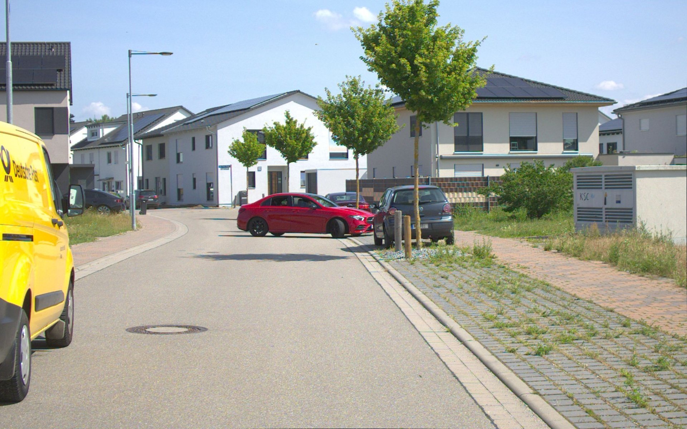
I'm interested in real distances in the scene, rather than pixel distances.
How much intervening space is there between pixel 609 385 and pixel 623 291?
23.5 ft

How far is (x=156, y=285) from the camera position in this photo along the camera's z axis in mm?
18434

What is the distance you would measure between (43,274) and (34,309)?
0.91ft

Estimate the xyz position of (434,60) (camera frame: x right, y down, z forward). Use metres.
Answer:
(1.87, -3.00, 24.68)

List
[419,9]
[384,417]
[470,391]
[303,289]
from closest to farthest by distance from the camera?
[384,417], [470,391], [303,289], [419,9]

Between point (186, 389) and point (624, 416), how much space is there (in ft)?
10.8

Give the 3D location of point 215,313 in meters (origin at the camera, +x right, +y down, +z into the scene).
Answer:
(-1.50, 1.23, 14.66)

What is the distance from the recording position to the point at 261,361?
35.6ft

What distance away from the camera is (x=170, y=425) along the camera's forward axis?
793 cm

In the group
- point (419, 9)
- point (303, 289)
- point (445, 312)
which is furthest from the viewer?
point (419, 9)

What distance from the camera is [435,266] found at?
2226 centimetres

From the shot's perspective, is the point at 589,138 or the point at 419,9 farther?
the point at 589,138

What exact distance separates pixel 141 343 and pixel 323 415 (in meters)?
4.06

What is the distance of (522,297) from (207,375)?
685 centimetres

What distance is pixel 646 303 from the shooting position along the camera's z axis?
14723 mm

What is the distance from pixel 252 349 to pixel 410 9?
14.9m

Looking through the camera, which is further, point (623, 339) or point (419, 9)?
point (419, 9)

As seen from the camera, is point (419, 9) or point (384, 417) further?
point (419, 9)

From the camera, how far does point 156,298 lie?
54.4 feet

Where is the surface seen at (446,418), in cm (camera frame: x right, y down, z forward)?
(71, 141, 832)

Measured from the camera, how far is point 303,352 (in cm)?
1125

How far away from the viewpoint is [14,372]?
26.8 feet

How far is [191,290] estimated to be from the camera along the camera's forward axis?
1792cm
